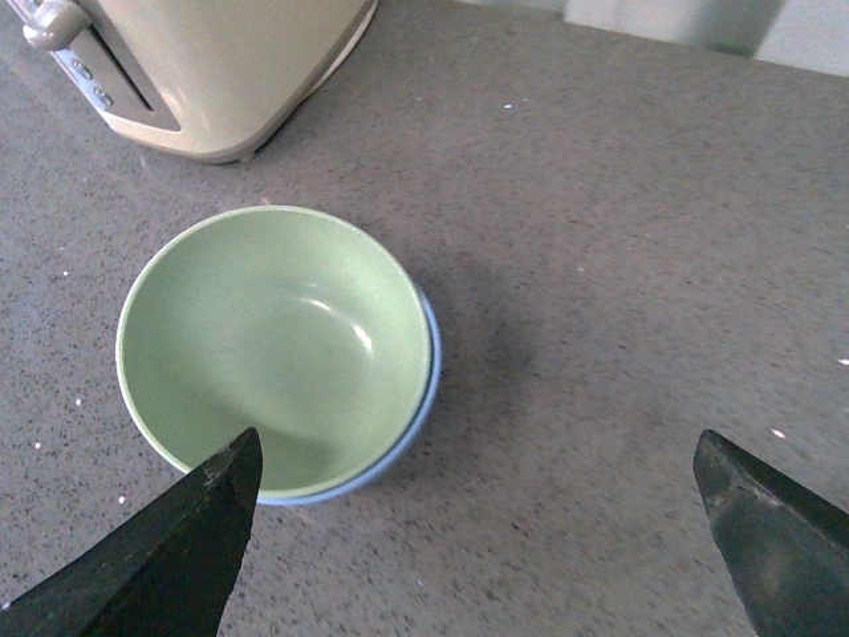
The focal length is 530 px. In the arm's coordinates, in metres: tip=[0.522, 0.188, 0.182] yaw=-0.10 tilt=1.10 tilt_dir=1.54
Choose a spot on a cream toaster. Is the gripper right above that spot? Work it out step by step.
Cream toaster: at (193, 78)
Going straight down, the gripper lands at: (490, 575)
Offset right in the image ≈ -0.167 m
Offset up in the image ≈ 0.269 m
Image right, in the arm's axes = (cos(yaw), sin(yaw)) = (cos(-0.10), sin(-0.10)) = (0.995, -0.100)
Image up, in the arm's axes = (-sin(yaw), cos(yaw)) = (0.100, 0.995)
Move = offset right × image right + offset up × image up = -0.167 × (0.995, -0.100) + 0.269 × (0.100, 0.995) = (-0.139, 0.284) m
Target = tip + move = (0.522, 0.188) + (-0.139, 0.284) = (0.383, 0.472) m
Length of the move = √((-0.139)² + 0.284²) = 0.316 m
Lined up (within 0.02 m)? 0.316 ≥ 0.02, so no
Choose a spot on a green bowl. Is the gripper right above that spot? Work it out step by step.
Green bowl: at (275, 321)
Going straight down, the gripper lands at: (490, 575)
Offset right in the image ≈ -0.110 m
Offset up in the image ≈ 0.122 m
Image right, in the arm's axes = (cos(yaw), sin(yaw)) = (cos(-0.10), sin(-0.10)) = (0.995, -0.100)
Image up, in the arm's axes = (-sin(yaw), cos(yaw)) = (0.100, 0.995)
Move = offset right × image right + offset up × image up = -0.110 × (0.995, -0.100) + 0.122 × (0.100, 0.995) = (-0.097, 0.132) m
Target = tip + move = (0.522, 0.188) + (-0.097, 0.132) = (0.425, 0.320) m
Length of the move = √((-0.097)² + 0.132²) = 0.164 m
Lined up (within 0.02 m)? 0.164 ≥ 0.02, so no
